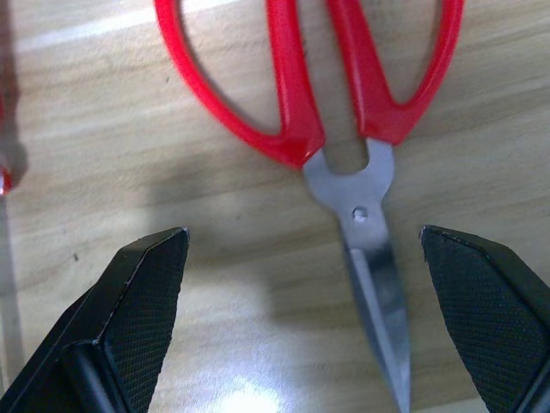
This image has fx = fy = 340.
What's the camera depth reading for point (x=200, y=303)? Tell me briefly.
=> Measured from the camera, point (x=200, y=303) is 11cm away.
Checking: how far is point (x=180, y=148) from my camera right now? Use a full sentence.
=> From where the picture was taken, point (x=180, y=148) is about 11cm away.
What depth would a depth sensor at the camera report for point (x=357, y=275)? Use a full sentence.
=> Seen from the camera, point (x=357, y=275) lies at a depth of 11cm.
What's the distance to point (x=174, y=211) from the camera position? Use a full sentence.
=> As far as I can tell, point (x=174, y=211) is 11cm from the camera.
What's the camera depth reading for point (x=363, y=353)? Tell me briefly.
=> The distance from the camera to point (x=363, y=353) is 11cm.
